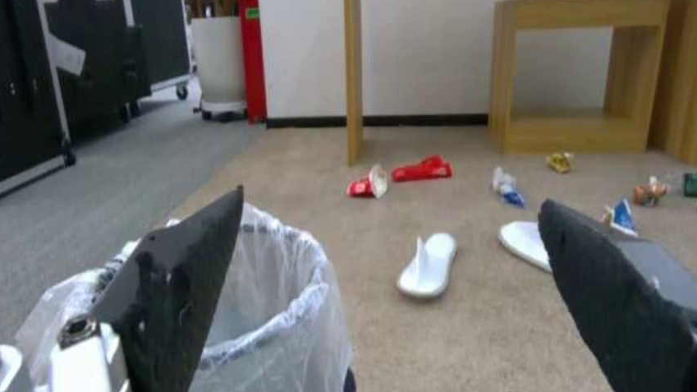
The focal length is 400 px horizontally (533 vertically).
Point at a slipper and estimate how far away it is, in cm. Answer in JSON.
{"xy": [424, 278], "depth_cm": 88.9}
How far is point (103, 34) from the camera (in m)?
2.205
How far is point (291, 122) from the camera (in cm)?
226.8
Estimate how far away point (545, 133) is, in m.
1.683
